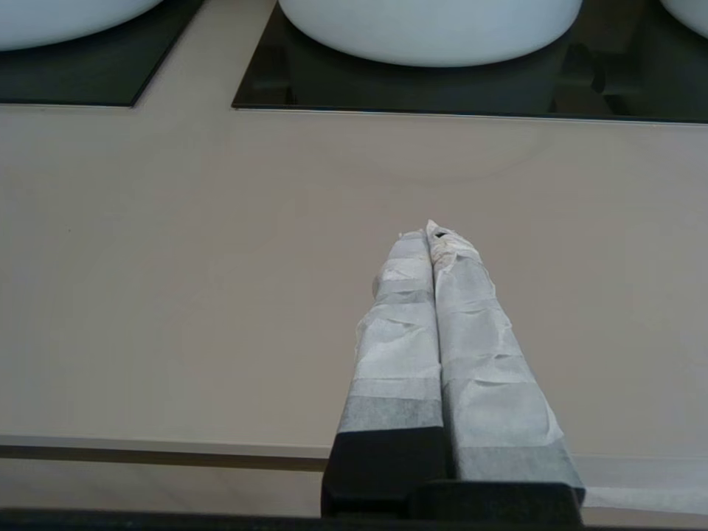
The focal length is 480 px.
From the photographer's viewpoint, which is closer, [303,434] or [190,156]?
[303,434]

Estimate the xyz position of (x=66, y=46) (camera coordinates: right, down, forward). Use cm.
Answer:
(-26.7, -20.5, 46.4)

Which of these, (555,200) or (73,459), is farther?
(555,200)

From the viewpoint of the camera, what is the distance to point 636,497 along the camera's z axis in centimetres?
19.9

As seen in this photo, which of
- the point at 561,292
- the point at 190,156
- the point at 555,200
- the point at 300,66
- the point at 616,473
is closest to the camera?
the point at 616,473

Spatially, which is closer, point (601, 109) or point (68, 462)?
point (68, 462)

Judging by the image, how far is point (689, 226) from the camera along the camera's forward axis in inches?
11.35

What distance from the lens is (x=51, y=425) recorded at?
0.800ft

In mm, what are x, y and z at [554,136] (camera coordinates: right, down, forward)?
(152, -98, 348)

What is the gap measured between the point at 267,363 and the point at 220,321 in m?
0.040

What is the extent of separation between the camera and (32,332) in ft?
0.912

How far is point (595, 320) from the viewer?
254mm

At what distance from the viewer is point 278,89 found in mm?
403

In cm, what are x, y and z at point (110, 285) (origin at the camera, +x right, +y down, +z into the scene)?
(-14.4, 1.2, 29.4)

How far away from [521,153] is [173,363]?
0.268 meters

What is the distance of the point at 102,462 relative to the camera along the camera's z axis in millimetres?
233

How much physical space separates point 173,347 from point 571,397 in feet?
0.691

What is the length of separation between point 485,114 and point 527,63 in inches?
3.36

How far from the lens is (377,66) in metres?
0.414

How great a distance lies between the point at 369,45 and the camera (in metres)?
0.402

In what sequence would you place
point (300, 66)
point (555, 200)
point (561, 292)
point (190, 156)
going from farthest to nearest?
1. point (300, 66)
2. point (190, 156)
3. point (555, 200)
4. point (561, 292)

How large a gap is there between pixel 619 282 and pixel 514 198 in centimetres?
8.6

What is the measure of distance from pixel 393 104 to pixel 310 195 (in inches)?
4.55
